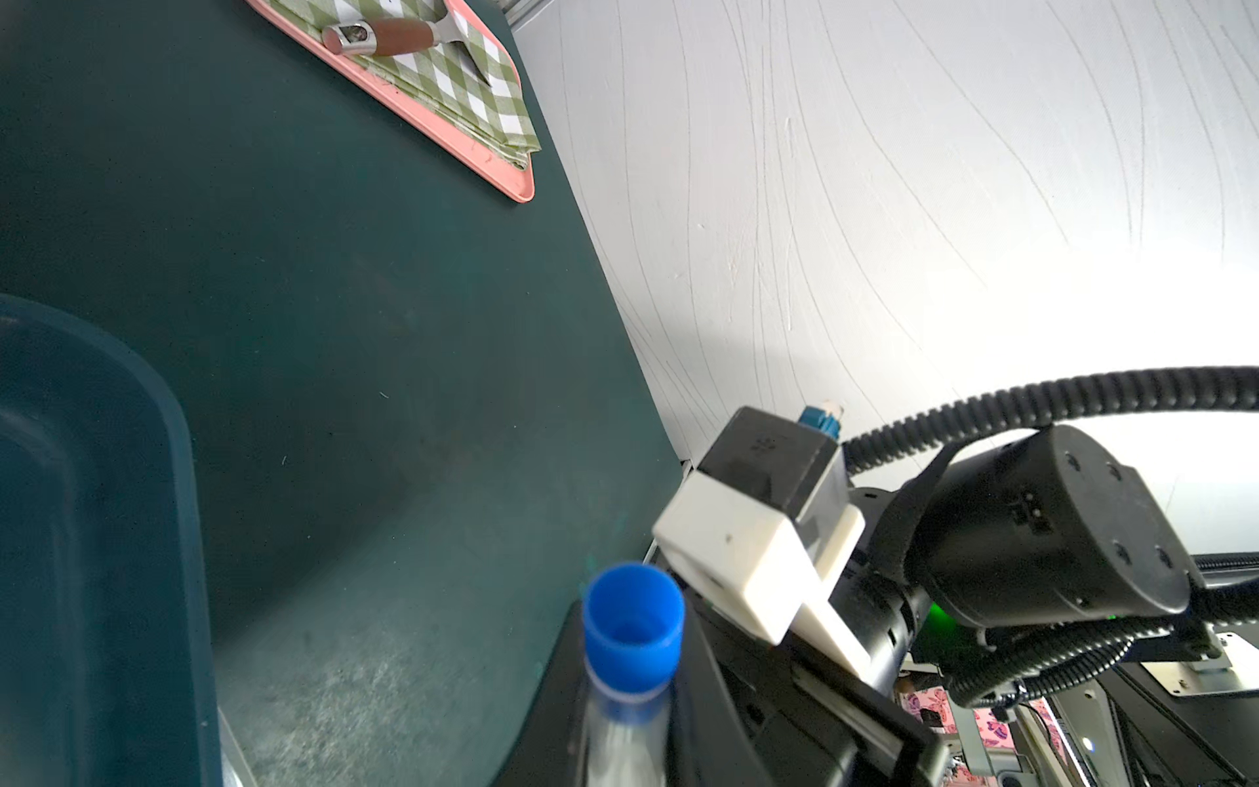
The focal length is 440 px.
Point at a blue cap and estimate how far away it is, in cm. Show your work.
Location: (631, 610)
Edges: (584, 628), (682, 628)
Size in the image = 682 − 584 = 98 px
Physical size ≈ 1.5 cm
Distance = focal length × physical size ÷ size in the image = 440 × 1.5 ÷ 98 = 6.7 cm
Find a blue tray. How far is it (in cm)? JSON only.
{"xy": [107, 679], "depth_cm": 16.1}
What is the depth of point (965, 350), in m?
0.569
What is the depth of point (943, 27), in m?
0.492
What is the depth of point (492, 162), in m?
0.478
